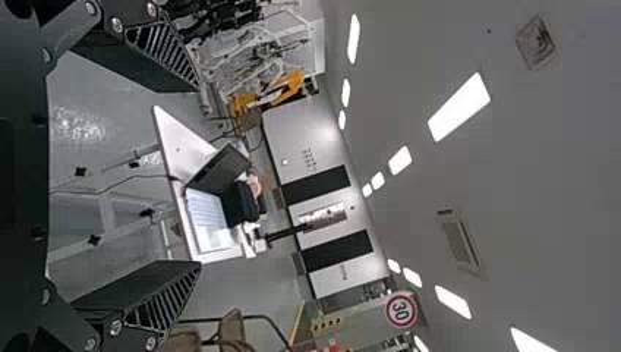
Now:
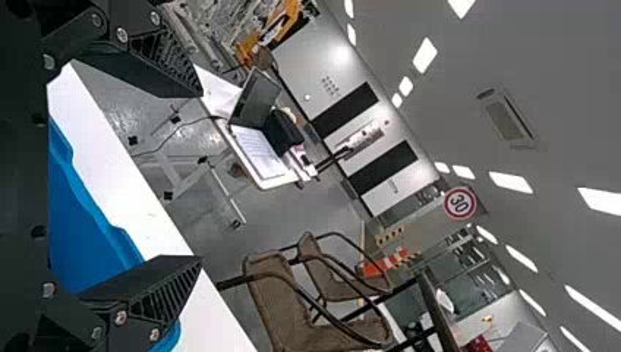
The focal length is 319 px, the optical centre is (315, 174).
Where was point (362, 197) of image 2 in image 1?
[310, 274]
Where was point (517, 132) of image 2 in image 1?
[466, 256]
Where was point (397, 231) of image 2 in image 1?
[335, 320]
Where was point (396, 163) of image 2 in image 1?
[351, 249]
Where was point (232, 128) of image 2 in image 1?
[187, 191]
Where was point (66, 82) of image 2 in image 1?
hidden
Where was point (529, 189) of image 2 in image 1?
[468, 314]
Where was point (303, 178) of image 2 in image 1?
[248, 254]
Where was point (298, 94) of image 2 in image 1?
[277, 157]
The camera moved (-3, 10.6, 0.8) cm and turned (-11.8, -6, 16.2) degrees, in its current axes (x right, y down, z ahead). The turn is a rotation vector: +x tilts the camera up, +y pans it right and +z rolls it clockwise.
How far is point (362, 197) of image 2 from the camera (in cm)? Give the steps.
Match in image 1: (310, 274)
Lens distortion: small
Without the rotation = (310, 274) rotated by (11.8, 6, -16.2) degrees = (361, 199)
Disparity in y = 199 - 197 = 2 px, too small to triangulate
Estimated depth ≈ 977.1 cm
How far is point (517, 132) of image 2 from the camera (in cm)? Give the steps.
Match in image 1: (466, 256)
Lens distortion: small
Without the rotation = (466, 256) rotated by (11.8, 6, -16.2) degrees = (514, 141)
Disparity in y = 141 - 132 = 9 px, too small to triangulate
Estimated depth ≈ 379.5 cm
